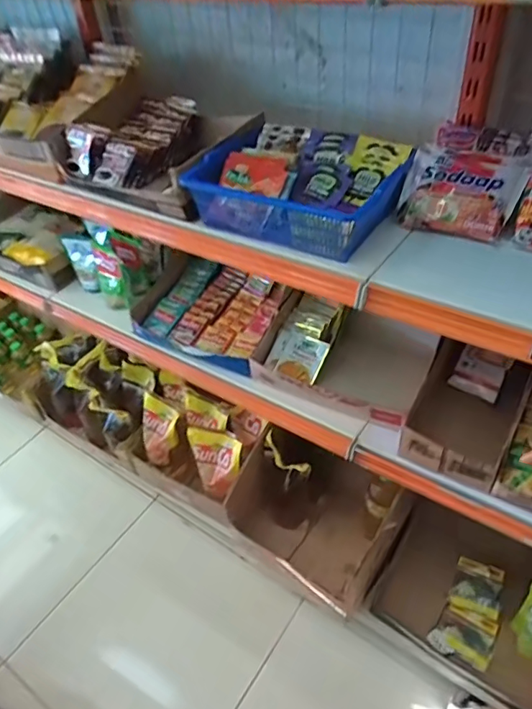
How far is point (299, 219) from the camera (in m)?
0.762
